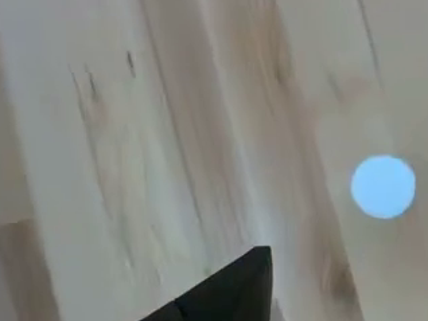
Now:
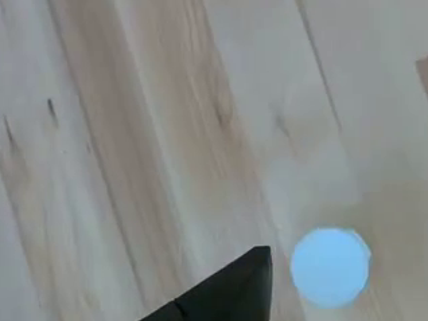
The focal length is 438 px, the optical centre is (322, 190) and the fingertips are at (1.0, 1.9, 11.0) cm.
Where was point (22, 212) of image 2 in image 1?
[99, 152]
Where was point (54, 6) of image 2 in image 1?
out of view
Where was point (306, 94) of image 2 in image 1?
[354, 58]
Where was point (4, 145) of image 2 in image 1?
[86, 92]
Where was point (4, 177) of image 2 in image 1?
[85, 122]
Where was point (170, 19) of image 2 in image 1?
out of view
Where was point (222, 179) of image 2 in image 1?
[279, 129]
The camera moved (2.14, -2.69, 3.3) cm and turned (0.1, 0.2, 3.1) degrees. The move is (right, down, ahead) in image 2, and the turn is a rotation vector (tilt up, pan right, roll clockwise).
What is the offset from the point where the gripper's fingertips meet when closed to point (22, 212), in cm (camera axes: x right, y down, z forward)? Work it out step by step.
Same point in image 1: (99, 152)
Lens distortion: small
Without the rotation = (99, 152) rotated by (-0.1, -0.2, -3.1) degrees = (95, 165)
Parallax in x = 95 - 22 = 73 px
Pixels from centre = 95 - 322 = -227 px
Depth = (focal length * move right - pixels from centre * move ahead) / parallax = (438 * 2.14 - (-227) * 3.3) / 73 = (937.32 - (-749.1)) / 73 = 1686.42 / 73 = 23.1 cm
Right of the camera: about -16.0 cm
Down from the camera: about 1.2 cm
From the fingertips = (right, down, depth) - fingertips = (-16.0, 1.2, 23.1) - (1.0, 1.9, 11.0) = (-17.0, -0.7, 12.1) cm
Between the fingers? no
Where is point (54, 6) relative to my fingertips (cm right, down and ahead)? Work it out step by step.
Same point in image 1: out of view, so can't triangulate
Depth by eye: about 22.6 cm
Right of the camera: about -14.1 cm
Down from the camera: about -9.7 cm
From the fingertips = (right, down, depth) - fingertips = (-14.1, -9.7, 22.6) - (1.0, 1.9, 11.0) = (-15.1, -11.6, 11.6) cm
Between the fingers? no
